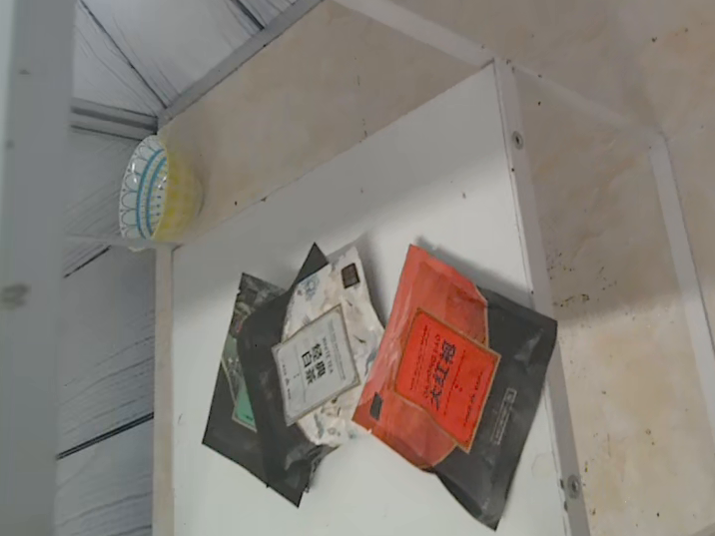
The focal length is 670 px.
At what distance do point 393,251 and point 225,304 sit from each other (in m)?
0.16

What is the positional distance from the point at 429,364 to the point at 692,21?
0.25 meters

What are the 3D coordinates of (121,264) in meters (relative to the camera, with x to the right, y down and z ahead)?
(-0.270, -0.011, 0.904)

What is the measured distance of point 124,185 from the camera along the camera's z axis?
2.814 feet

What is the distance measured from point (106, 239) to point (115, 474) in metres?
0.25

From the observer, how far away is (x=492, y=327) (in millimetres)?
257

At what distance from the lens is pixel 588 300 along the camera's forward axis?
0.41 meters

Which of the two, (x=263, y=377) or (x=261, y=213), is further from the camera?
(x=261, y=213)

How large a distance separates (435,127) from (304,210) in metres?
0.10

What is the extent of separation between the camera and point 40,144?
0.500ft

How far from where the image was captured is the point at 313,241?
0.37m

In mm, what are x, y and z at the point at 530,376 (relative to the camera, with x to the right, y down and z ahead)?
(65, 37, 244)

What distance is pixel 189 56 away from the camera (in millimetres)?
823

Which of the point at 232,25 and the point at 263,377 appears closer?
the point at 263,377

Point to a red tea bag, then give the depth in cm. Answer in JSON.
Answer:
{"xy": [432, 363], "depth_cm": 28.1}

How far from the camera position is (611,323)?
0.40m

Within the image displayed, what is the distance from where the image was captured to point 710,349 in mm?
347

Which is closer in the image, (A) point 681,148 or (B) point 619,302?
(A) point 681,148
